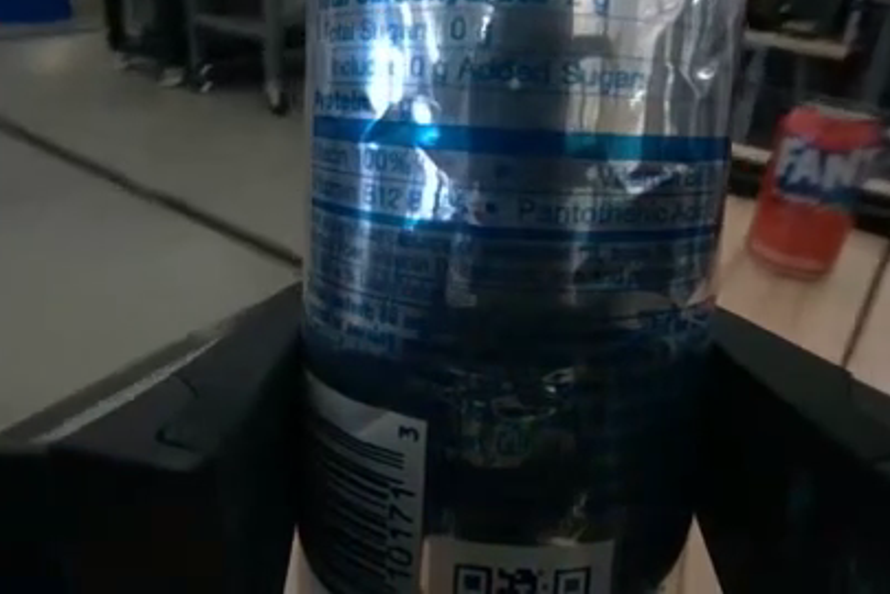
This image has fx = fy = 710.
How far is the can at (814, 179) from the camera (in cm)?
49.9
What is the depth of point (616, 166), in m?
0.067
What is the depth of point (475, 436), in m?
0.069
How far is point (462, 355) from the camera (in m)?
0.068
